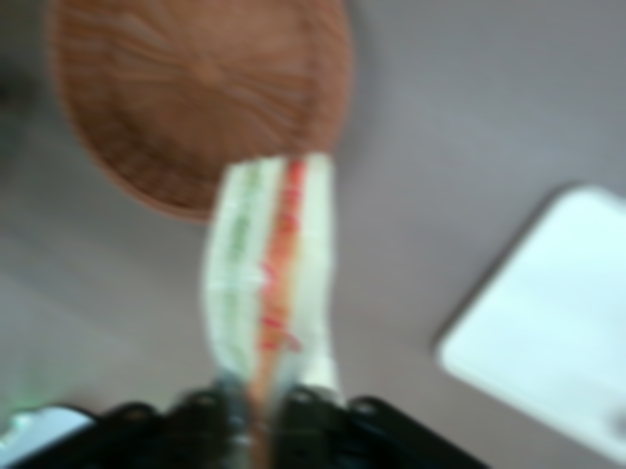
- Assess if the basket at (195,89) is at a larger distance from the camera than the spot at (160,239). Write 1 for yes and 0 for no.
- 0
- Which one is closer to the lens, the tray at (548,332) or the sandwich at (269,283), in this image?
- Looks like the sandwich.
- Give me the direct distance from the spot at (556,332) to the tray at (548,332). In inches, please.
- About 0.3 inches, straight-line.
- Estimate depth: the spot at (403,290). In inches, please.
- Approximately 18.1 inches.
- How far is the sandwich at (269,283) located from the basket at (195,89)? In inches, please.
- Around 13.5 inches, point to point.
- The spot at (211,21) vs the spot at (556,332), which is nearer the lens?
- The nearer one is the spot at (211,21).
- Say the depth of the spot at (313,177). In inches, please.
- Looks like 6.0 inches.
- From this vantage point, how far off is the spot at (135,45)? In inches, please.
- That's 15.4 inches.
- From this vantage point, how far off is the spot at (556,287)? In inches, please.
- 16.8 inches from the camera.
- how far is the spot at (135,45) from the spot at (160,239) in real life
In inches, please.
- Close to 8.7 inches.
